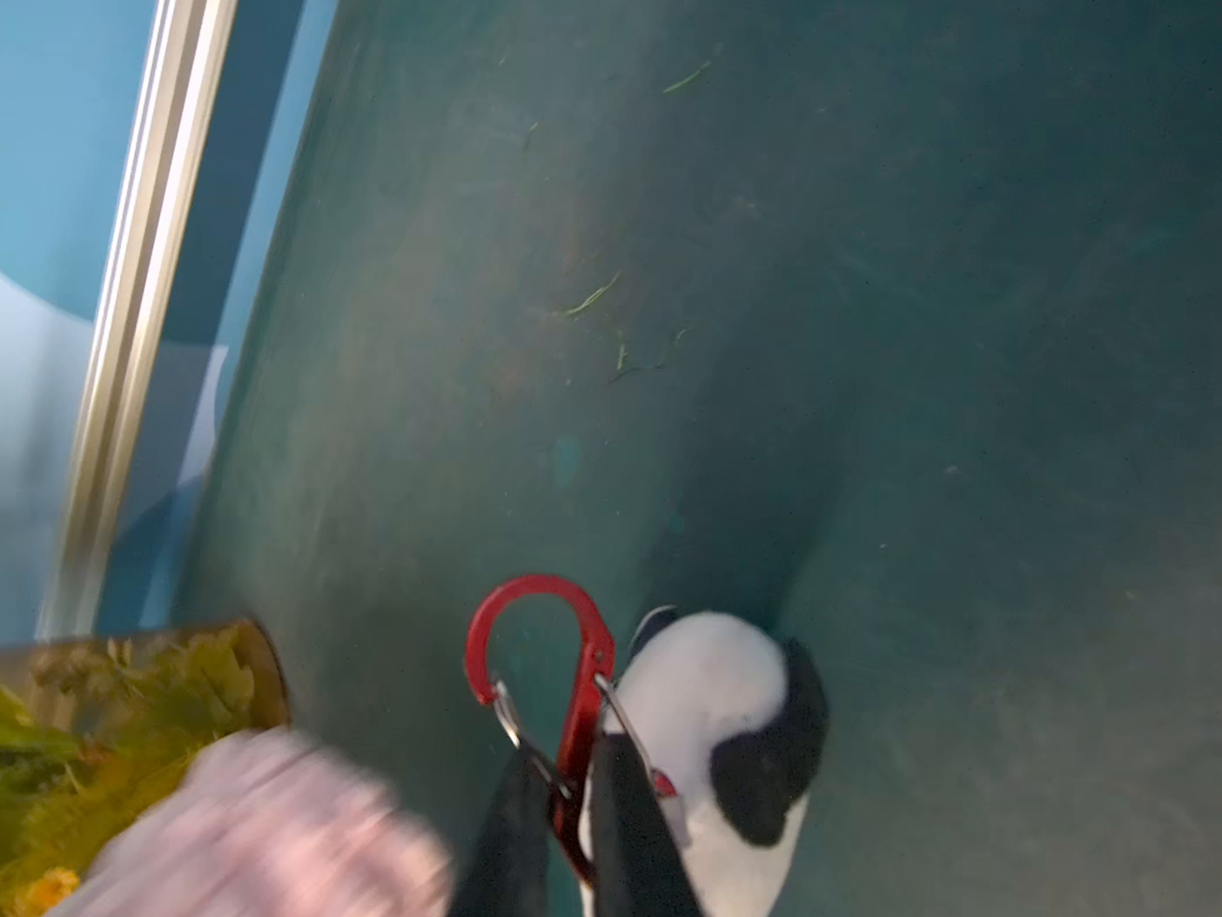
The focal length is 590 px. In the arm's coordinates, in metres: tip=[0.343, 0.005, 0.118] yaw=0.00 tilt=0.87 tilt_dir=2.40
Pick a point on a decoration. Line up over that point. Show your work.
Decoration: pixel (703, 711)
Spot straight below the gripper: (806, 654)
Gap right in the image ≈ -0.018 m
Gap up in the image ≈ -0.012 m
Image right, in the arm's axes = (cos(yaw), sin(yaw)) = (cos(0.00), sin(0.00)) = (1.000, 0.000)
Image up, in the arm's axes = (-sin(yaw), cos(yaw)) = (0.000, 1.000)
Move = gap right · image right + gap up · image up = -0.018 · (1.000, 0.000) + (-0.012) · (0.000, 1.000) = (-0.018, -0.012) m
New position = tip + move = (0.343, 0.005) + (-0.018, -0.012) = (0.325, -0.007) m
Distance to move = √((-0.018)² + (-0.012)²) = 0.022 m
Lined up already (within 0.02 m)? 0.022 ≥ 0.02, so no
